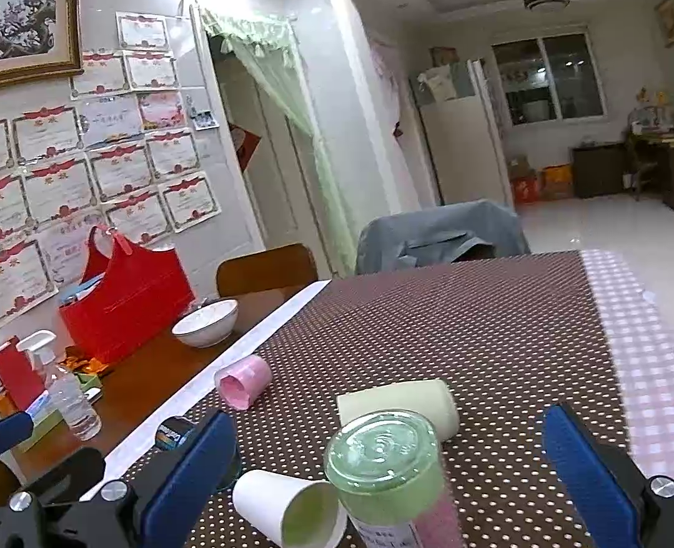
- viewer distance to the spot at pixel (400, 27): 3.50 m.
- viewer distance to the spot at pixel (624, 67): 3.15 m.
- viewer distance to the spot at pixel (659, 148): 2.63 m.
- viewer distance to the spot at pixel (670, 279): 1.60 m.
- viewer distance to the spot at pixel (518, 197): 4.23 m.
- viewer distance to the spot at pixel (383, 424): 0.21 m.
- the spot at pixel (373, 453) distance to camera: 0.19 m.
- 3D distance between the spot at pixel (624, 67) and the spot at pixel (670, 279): 3.32 m.
